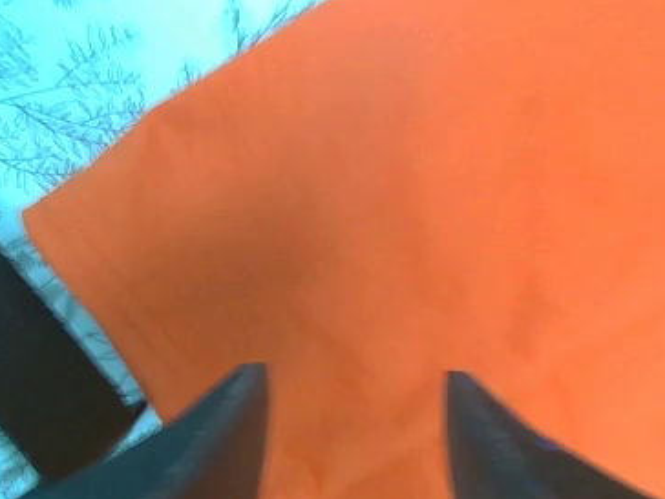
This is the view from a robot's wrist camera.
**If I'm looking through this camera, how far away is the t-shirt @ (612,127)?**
22.8 centimeters

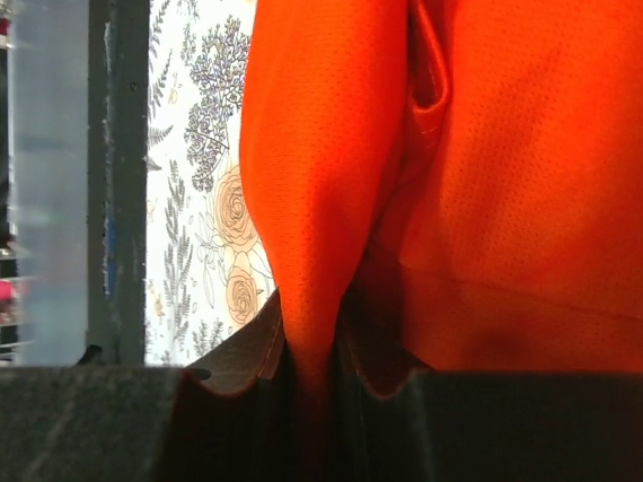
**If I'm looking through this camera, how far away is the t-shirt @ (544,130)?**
9.2 centimeters

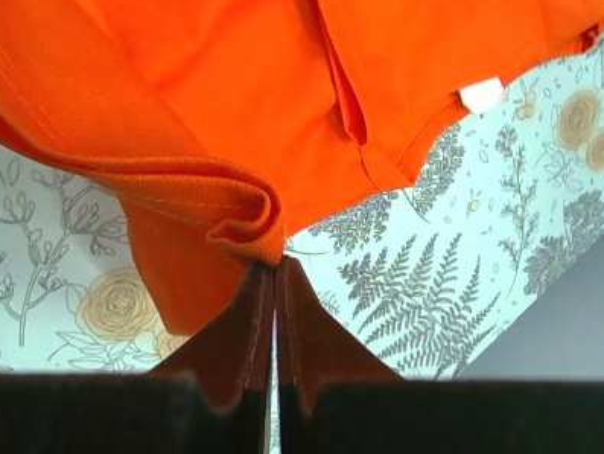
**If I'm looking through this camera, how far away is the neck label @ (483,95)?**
32.4 centimeters

